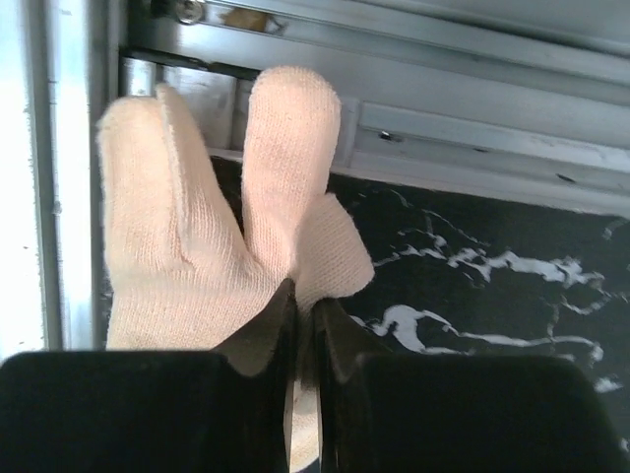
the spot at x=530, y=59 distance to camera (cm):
17.3
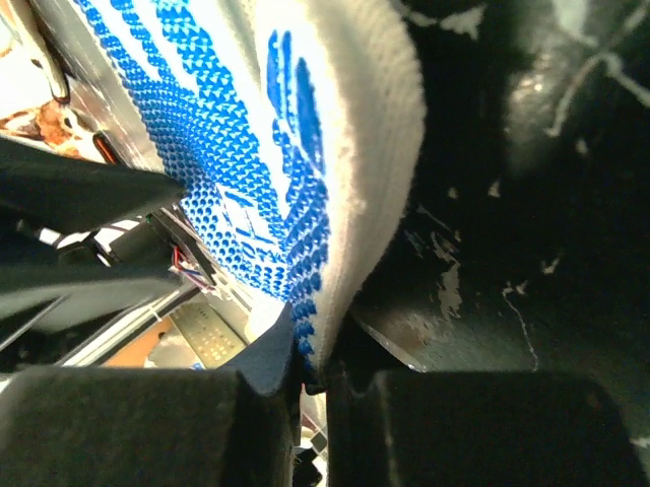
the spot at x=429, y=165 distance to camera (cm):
6.6
